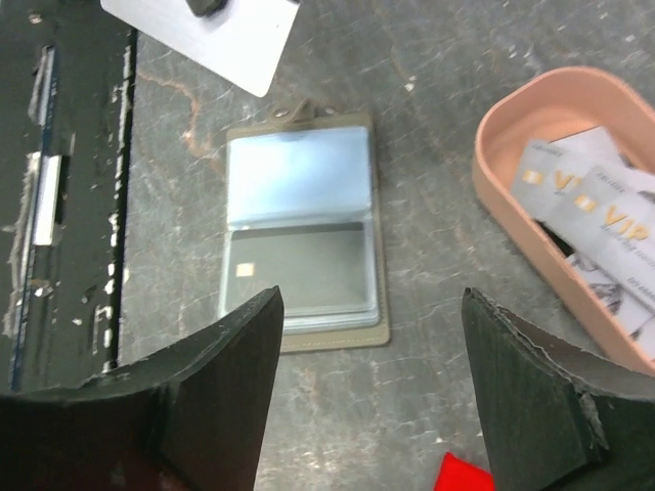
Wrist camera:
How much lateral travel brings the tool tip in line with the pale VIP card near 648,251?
right: 6.3 inches
